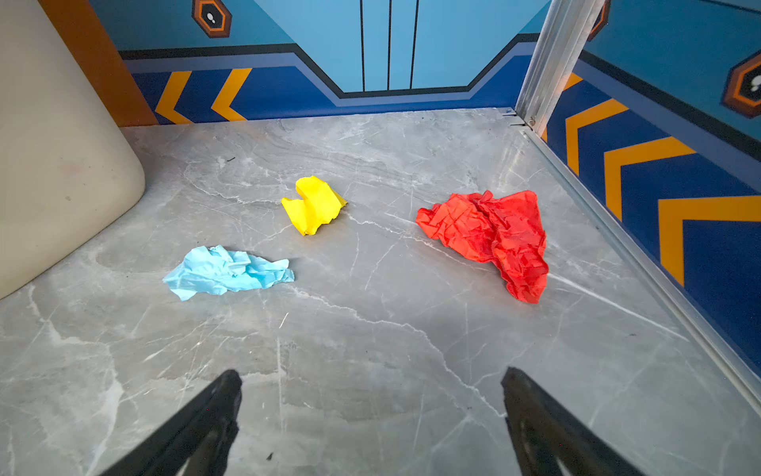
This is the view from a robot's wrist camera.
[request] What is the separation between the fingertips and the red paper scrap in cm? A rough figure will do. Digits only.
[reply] 17
